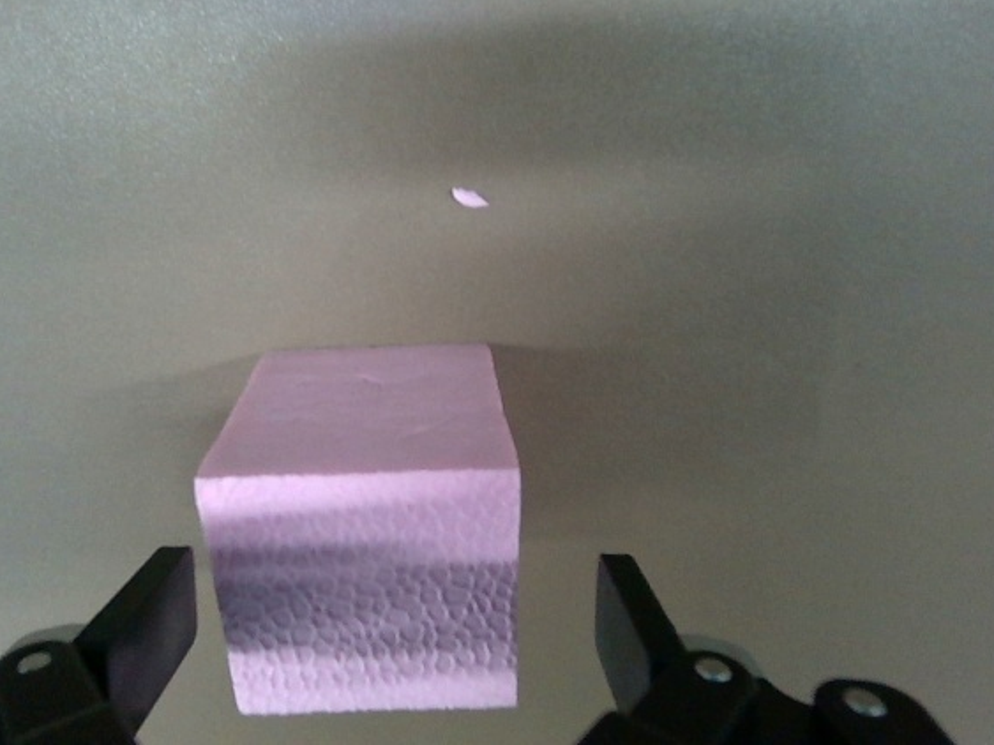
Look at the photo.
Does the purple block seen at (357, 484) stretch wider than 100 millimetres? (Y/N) N.
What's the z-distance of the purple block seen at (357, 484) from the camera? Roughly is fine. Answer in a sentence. The depth of the purple block seen at (357, 484) is 0.12 metres.
